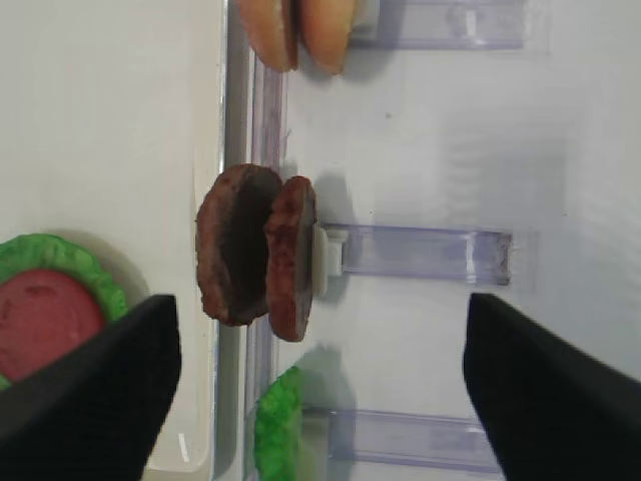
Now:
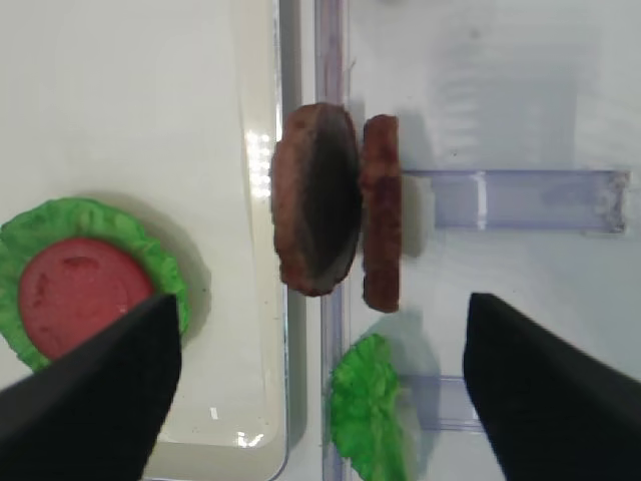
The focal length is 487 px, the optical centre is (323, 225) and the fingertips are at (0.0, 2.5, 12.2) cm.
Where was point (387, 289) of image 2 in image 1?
[285, 318]
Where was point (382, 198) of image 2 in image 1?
[280, 242]
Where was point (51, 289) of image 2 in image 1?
[13, 313]
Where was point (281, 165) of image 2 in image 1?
[206, 213]
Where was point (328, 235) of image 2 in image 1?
[247, 274]
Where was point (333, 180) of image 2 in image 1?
[255, 228]
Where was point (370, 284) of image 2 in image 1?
[271, 313]
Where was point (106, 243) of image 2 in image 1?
[66, 274]
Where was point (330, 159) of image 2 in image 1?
[250, 210]
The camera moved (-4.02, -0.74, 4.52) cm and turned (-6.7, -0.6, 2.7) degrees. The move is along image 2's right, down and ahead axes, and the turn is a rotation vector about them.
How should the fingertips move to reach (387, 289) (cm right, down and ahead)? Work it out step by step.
Same point in image 1: (285, 318)
Lens distortion: small
With the camera's turn undone = (285, 318) rotated by (6.7, 0.6, -2.7) degrees = (294, 262)
Parallax in x = 294 - 387 = -93 px
Pixels from centre = 294 - 323 = -29 px
Depth = (focal length · move right - pixels from centre · move ahead) / parallax = (487 · (-4.02) - (-29) · 4.52) / (-93) = (-1957.74 - (-131.08)) / (-93) = -1826.66 / (-93) = 19.6 cm
Right of the camera = (x - centre x) · depth / focal length = (387 - 323) · 19.6 / 487 = 2.6 cm
Down from the camera = (y - centre y) · depth / focal length = (289 - 225) · 19.6 / 487 = 2.6 cm
Offset = (right, down, depth) - fingertips = (2.6, 2.6, 19.6) - (0.0, 2.5, 12.2) = (2.6, 0.1, 7.4) cm
If I closed now, would that point be between the fingertips? no
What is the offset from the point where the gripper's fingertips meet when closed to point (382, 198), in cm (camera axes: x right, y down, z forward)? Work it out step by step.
Same point in image 1: (280, 242)
Lens distortion: small
With the camera's turn undone = (280, 242) rotated by (6.7, 0.6, -2.7) degrees = (285, 187)
Parallax in x = 285 - 382 = -97 px
Pixels from centre = 285 - 323 = -38 px
Depth = (focal length · move right - pixels from centre · move ahead) / parallax = (487 · (-4.02) - (-38) · 4.52) / (-97) = (-1957.74 - (-171.76)) / (-97) = -1785.98 / (-97) = 18.4 cm
Right of the camera = (x - centre x) · depth / focal length = (382 - 323) · 18.4 / 487 = 2.2 cm
Down from the camera = (y - centre y) · depth / focal length = (198 - 225) · 18.4 / 487 = -1.0 cm
Offset = (right, down, depth) - fingertips = (2.2, -1.0, 18.4) - (0.0, 2.5, 12.2) = (2.2, -3.5, 6.2) cm
If I closed now, would that point be between the fingertips? no
